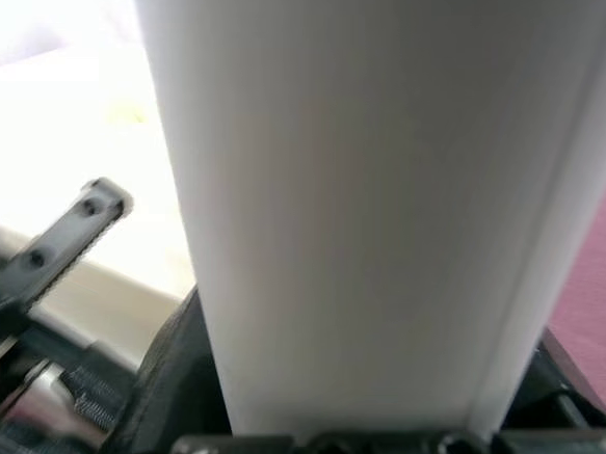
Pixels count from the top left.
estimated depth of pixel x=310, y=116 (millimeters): 44
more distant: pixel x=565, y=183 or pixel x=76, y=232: pixel x=76, y=232
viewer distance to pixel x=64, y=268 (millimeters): 123
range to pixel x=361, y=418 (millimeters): 64
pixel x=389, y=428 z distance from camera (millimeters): 65
